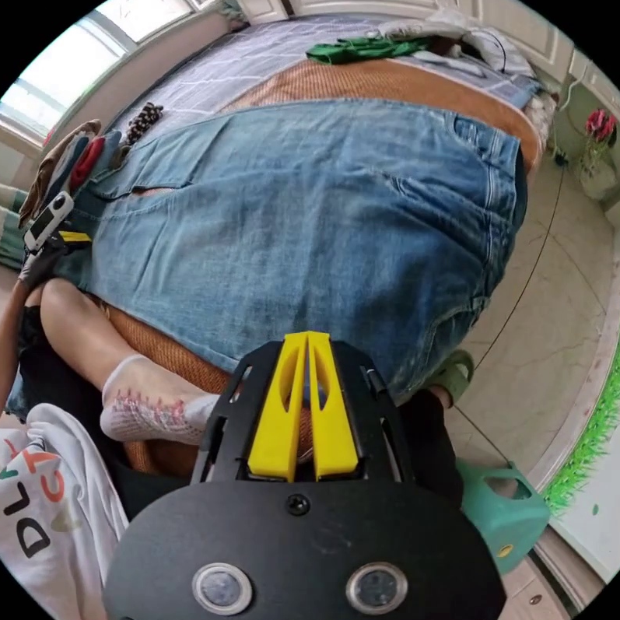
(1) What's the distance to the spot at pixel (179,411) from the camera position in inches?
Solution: 7.1 in, roughly.
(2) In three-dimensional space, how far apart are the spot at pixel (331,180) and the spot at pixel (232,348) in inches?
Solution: My estimate is 8.2 in.
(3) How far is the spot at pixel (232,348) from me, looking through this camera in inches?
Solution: 8.7 in, roughly.
